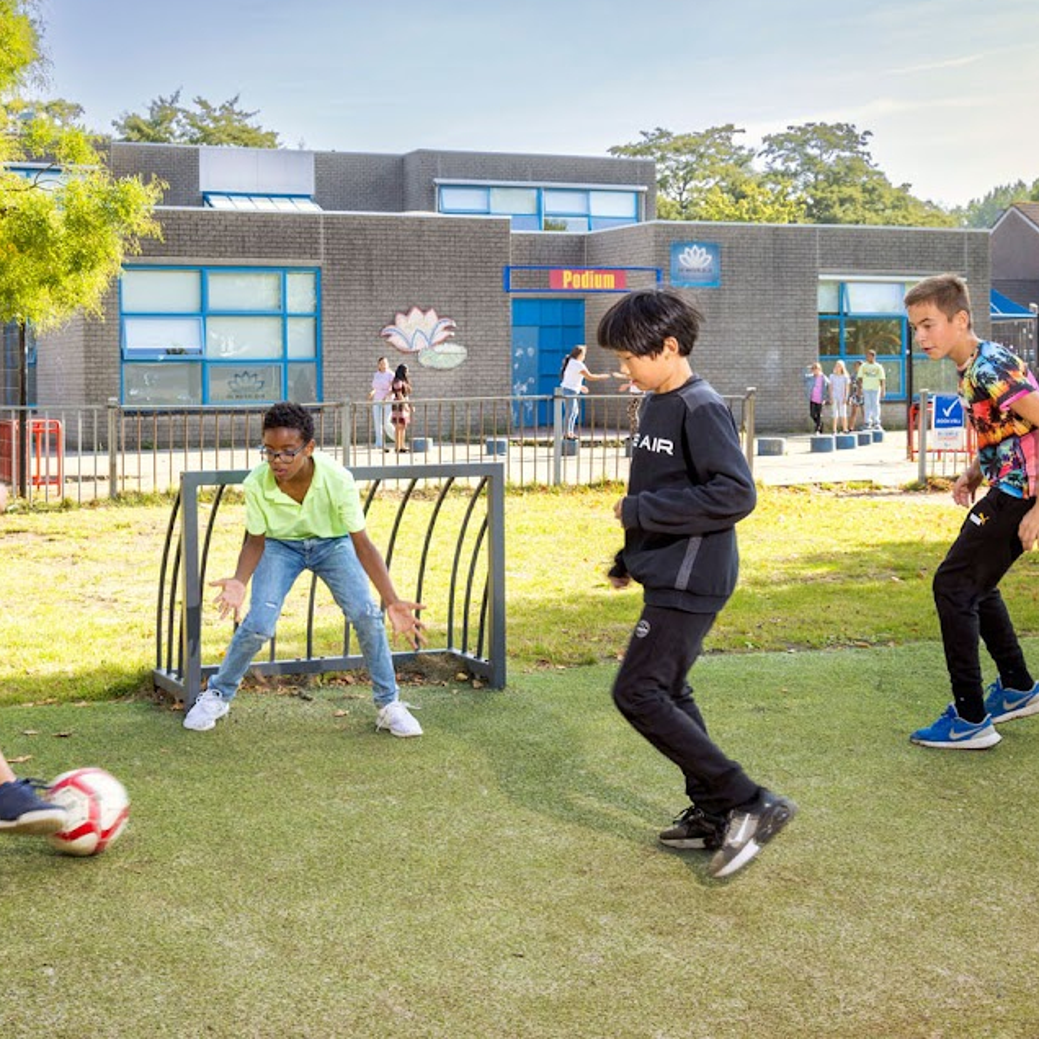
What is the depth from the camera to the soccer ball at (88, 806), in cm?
452.3
